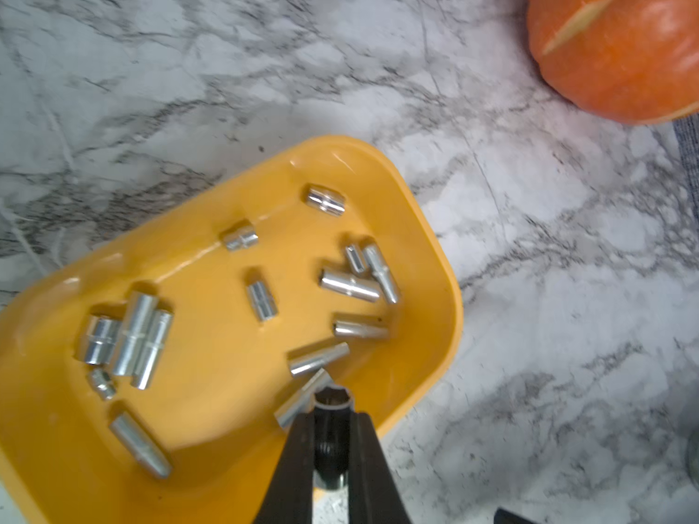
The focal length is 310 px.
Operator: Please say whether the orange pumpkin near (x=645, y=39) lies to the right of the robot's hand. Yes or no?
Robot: yes
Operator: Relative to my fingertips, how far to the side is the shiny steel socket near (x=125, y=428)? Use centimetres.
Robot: 12 to the left
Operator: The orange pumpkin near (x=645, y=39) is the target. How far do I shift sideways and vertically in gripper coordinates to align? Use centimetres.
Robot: 26 to the right; 12 up
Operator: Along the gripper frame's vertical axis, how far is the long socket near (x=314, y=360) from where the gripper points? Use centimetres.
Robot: 9 down
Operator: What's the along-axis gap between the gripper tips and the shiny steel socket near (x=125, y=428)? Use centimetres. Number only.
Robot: 6
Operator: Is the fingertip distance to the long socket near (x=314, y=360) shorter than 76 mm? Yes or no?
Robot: no
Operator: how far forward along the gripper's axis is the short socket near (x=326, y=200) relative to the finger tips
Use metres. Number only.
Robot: 0.16
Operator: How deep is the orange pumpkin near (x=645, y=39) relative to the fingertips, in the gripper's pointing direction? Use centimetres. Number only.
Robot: 23
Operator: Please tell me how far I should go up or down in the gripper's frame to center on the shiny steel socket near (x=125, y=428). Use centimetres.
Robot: 9 down
